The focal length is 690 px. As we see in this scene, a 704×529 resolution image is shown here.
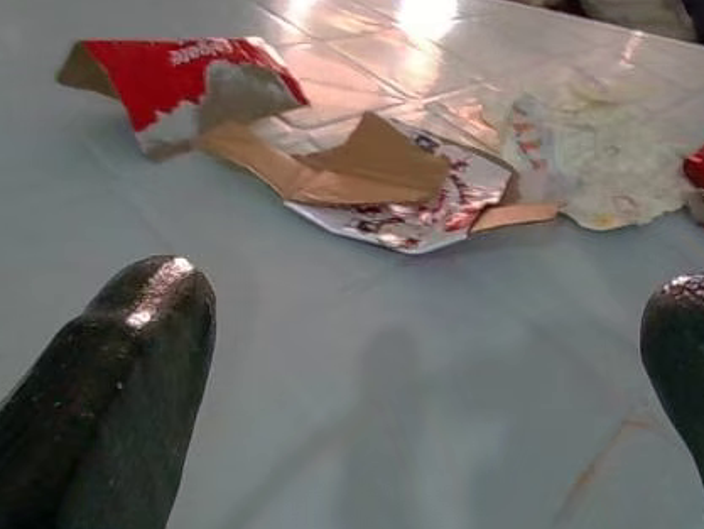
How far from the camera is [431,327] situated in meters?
0.271

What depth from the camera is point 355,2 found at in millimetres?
652

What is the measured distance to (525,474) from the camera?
22.0 cm

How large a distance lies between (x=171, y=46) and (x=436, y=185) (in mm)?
149

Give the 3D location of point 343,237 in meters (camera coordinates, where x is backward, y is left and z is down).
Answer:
(-0.310, 0.003, -0.012)

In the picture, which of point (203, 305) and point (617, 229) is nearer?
point (203, 305)

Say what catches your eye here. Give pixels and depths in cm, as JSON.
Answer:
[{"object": "torn red Colgate box", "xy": [178, 85], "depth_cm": 34.0}]

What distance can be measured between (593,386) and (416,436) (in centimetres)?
7.9

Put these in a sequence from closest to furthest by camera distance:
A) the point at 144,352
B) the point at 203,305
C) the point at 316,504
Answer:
1. the point at 144,352
2. the point at 203,305
3. the point at 316,504

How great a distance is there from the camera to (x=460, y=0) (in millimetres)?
740

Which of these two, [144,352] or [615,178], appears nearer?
[144,352]

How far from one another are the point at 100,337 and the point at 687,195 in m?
0.403

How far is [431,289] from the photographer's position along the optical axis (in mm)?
291

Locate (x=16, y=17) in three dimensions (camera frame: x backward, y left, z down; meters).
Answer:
(-0.445, 0.215, -0.158)

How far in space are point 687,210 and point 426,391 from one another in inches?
9.94

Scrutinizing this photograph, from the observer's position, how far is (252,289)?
26.9cm

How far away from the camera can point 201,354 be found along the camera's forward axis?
0.100 meters

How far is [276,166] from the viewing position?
0.326 meters
